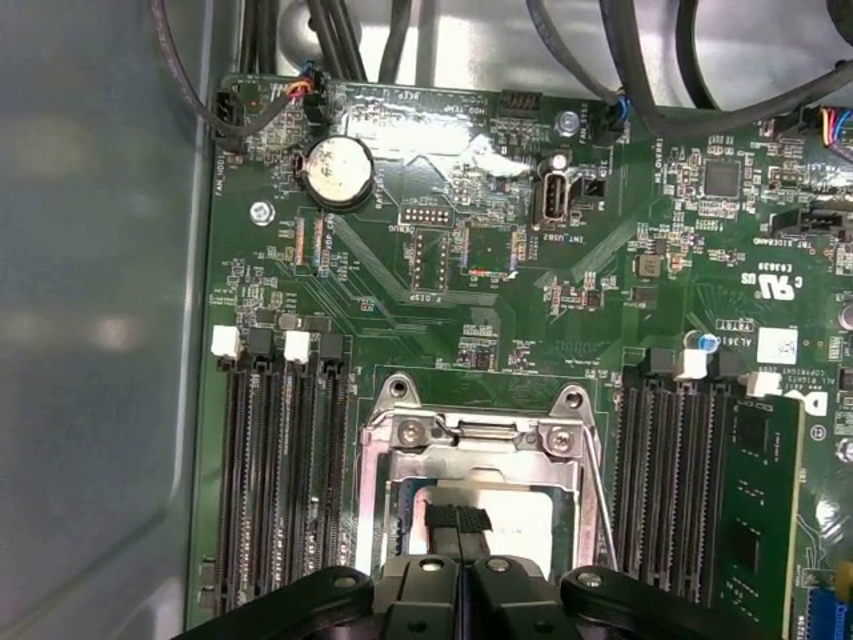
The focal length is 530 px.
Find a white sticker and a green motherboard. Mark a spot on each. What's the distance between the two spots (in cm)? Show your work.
White sticker: at (777, 343), depth ≈ 17.3 cm
Green motherboard: at (484, 294), depth ≈ 17.1 cm
Gap in the image plane ≈ 9.9 cm
Depth gap = 17.3 - 17.1 = 0.2 cm
Distance = √(gap in the image plane² + depth gap²) = √(9.9² + 0.2²) = 9.9 cm
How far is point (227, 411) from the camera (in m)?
0.165
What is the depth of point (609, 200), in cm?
17.2
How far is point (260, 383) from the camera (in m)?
0.165
